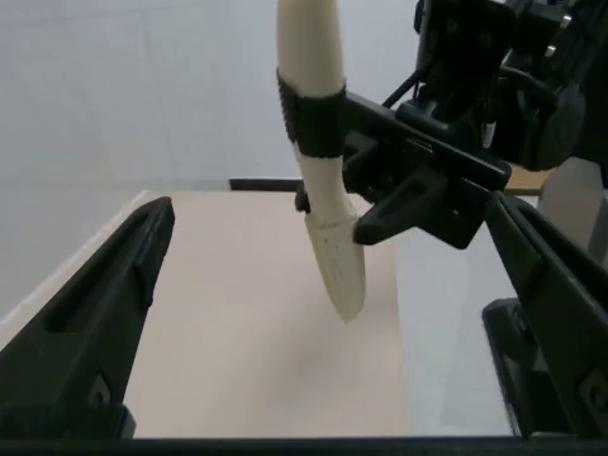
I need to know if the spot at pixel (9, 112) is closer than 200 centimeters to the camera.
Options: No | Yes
Yes
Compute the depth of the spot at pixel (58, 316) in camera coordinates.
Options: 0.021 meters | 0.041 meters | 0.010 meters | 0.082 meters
0.082 meters
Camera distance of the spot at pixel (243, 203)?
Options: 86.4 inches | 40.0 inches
40.0 inches
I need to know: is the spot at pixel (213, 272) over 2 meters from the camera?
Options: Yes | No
No
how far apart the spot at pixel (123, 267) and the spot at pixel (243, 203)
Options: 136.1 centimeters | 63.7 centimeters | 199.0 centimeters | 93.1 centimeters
93.1 centimeters
